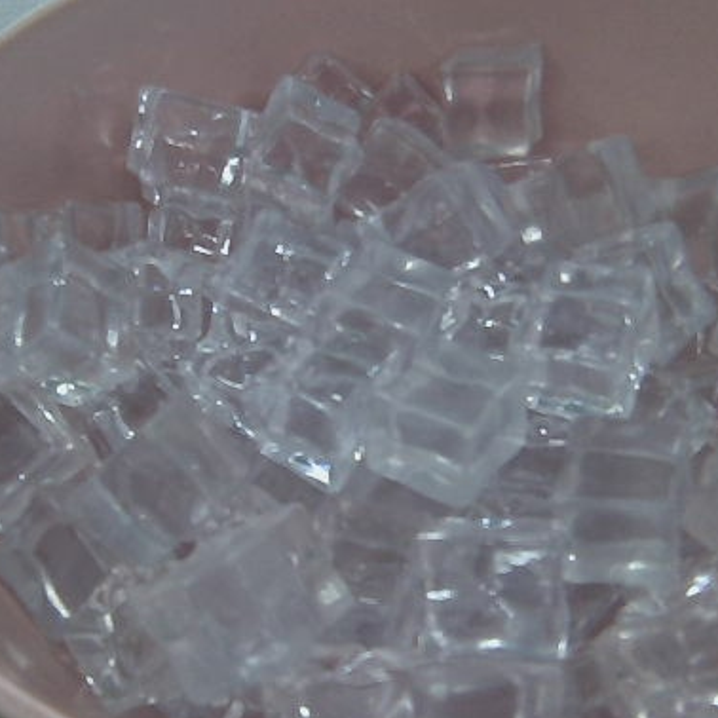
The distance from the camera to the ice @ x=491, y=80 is 0.221 metres.
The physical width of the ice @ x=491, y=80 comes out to 0.023 metres.
